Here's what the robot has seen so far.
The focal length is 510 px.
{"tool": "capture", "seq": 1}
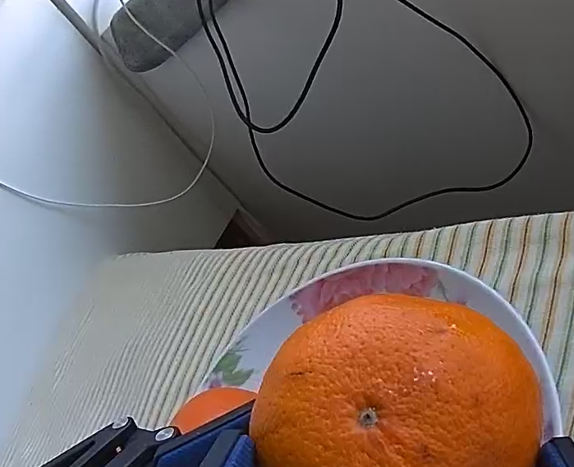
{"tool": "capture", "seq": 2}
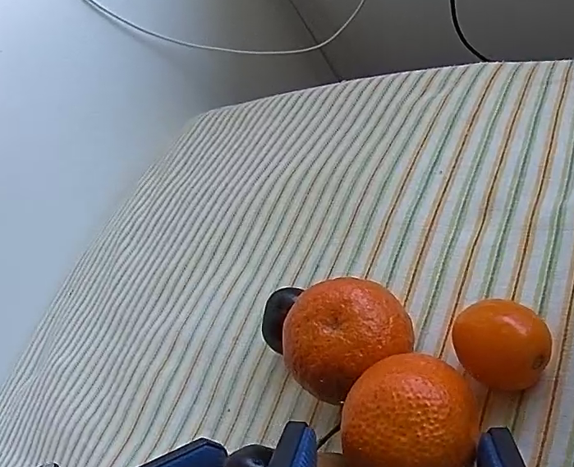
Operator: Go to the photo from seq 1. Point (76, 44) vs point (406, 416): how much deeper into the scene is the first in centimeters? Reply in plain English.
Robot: Estimated 47.5 cm.
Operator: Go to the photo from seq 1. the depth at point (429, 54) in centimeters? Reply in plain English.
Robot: About 39.0 cm.
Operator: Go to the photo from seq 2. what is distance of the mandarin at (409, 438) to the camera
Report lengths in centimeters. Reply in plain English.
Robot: Roughly 10.2 cm.
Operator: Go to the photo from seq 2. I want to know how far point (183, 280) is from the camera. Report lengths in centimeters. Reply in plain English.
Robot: It's roughly 26.1 cm from the lens.
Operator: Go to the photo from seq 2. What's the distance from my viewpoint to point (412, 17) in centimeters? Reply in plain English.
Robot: 45.6 cm or so.
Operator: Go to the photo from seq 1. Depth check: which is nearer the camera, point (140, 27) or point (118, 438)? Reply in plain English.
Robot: I'd say point (118, 438).
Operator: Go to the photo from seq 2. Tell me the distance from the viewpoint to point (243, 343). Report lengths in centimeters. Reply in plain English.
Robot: 20.2 cm.
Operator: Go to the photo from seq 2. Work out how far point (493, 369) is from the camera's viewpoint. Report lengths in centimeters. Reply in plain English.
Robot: I'd estimate 11.9 cm.
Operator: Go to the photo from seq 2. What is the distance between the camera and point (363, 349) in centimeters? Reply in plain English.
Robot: 13.2 cm from the camera.
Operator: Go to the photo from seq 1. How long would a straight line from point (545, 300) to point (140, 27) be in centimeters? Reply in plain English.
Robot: Estimated: 49.3 cm.
